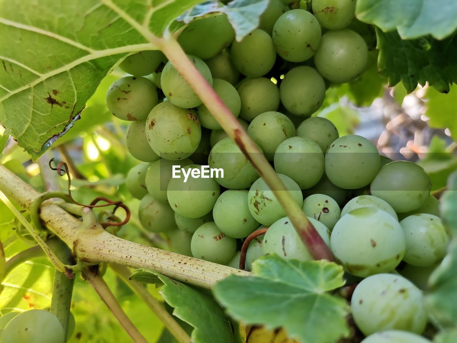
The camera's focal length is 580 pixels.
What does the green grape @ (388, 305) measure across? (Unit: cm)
roughly 1.6 cm
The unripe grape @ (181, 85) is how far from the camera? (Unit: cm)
Approximately 15.5 cm.
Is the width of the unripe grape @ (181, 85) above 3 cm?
No
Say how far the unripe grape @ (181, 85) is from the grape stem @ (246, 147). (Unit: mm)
Around 31 mm, point to point.
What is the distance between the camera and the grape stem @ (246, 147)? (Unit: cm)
The camera is 13.5 cm from the grape stem @ (246, 147).
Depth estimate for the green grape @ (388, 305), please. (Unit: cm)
Roughly 12.2 cm.
